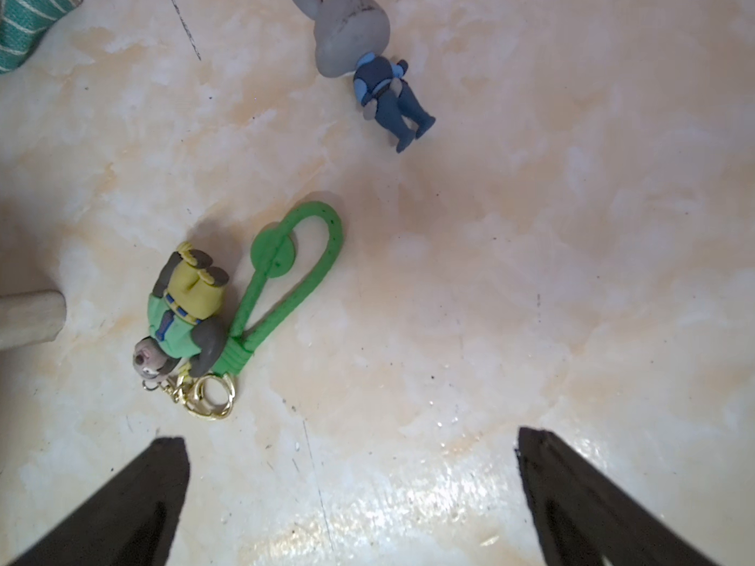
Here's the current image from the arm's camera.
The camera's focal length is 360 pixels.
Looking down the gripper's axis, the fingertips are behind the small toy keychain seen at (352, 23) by 0.102 m.
